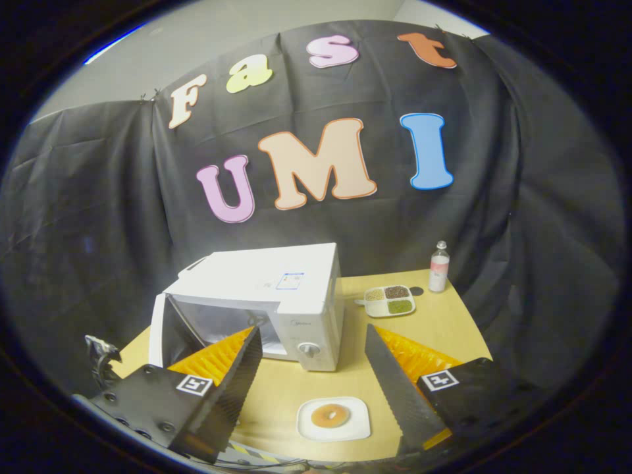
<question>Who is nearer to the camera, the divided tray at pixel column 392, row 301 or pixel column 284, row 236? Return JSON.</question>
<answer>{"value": "divided tray at pixel column 392, row 301"}</answer>
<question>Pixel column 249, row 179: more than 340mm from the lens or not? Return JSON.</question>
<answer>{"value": true}</answer>
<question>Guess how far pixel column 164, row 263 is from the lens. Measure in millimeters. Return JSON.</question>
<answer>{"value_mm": 890}</answer>
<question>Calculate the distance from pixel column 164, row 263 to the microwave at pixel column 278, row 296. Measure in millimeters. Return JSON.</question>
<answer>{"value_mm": 905}</answer>
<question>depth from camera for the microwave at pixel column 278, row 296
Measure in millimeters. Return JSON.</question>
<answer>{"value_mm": 359}</answer>
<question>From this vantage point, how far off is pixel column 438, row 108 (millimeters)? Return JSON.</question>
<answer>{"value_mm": 489}</answer>
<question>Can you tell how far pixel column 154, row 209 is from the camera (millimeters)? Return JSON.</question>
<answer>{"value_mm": 810}</answer>
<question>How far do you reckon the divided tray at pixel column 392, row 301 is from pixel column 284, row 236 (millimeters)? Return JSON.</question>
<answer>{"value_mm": 470}</answer>
